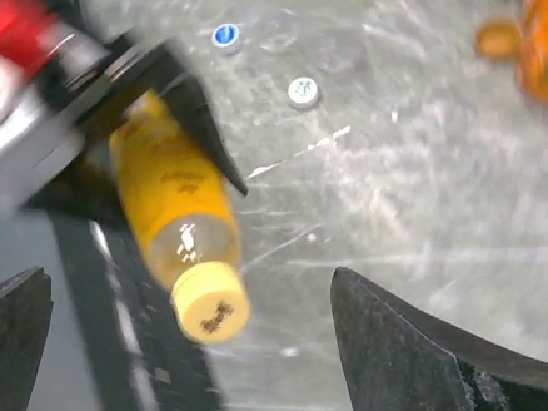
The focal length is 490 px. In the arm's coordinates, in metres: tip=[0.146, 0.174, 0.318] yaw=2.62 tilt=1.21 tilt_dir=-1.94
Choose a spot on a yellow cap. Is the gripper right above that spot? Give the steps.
Yellow cap: pixel (208, 295)
Where the gripper would land: (253, 303)
Offset right in the image ≈ -0.015 m
Offset up in the image ≈ 0.002 m
Image right, in the arm's axes = (cos(yaw), sin(yaw)) = (cos(2.62), sin(2.62)) = (-0.867, 0.498)
Image up, in the arm's axes = (-sin(yaw), cos(yaw)) = (-0.498, -0.867)
Move = offset right × image right + offset up × image up = -0.015 × (-0.867, 0.498) + 0.002 × (-0.498, -0.867) = (0.012, -0.009) m
New position = tip + move = (0.146, 0.174) + (0.012, -0.009) = (0.158, 0.165) m
Distance to move = √(0.012² + (-0.009)²) = 0.015 m
Lined up (within 0.02 m)? 0.015 < 0.02, so yes
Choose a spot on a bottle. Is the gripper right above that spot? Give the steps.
Bottle: pixel (172, 188)
Where the gripper would land: (253, 303)
Offset right in the image ≈ -0.044 m
Offset up in the image ≈ 0.061 m
Image right, in the arm's axes = (cos(yaw), sin(yaw)) = (cos(2.62), sin(2.62)) = (-0.867, 0.498)
Image up, in the arm's axes = (-sin(yaw), cos(yaw)) = (-0.498, -0.867)
Move = offset right × image right + offset up × image up = -0.044 × (-0.867, 0.498) + 0.061 × (-0.498, -0.867) = (0.008, -0.075) m
New position = tip + move = (0.146, 0.174) + (0.008, -0.075) = (0.154, 0.099) m
Distance to move = √(0.008² + (-0.075)²) = 0.075 m
Lined up (within 0.02 m)? 0.075 ≥ 0.02, so no
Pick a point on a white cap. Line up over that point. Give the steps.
White cap: pixel (303, 90)
Where the gripper would land: (253, 303)
Offset right in the image ≈ -0.018 m (as if seen from straight overhead; perspective puts the point's pixel right of the landing spot)
Offset up in the image ≈ 0.244 m
Image right, in the arm's axes = (cos(yaw), sin(yaw)) = (cos(2.62), sin(2.62)) = (-0.867, 0.498)
Image up, in the arm's axes = (-sin(yaw), cos(yaw)) = (-0.498, -0.867)
Move = offset right × image right + offset up × image up = -0.018 × (-0.867, 0.498) + 0.244 × (-0.498, -0.867) = (-0.106, -0.221) m
New position = tip + move = (0.146, 0.174) + (-0.106, -0.221) = (0.040, -0.047) m
Distance to move = √((-0.106)² + (-0.221)²) = 0.245 m
Lined up before moving (within 0.02 m)? 0.245 ≥ 0.02, so no
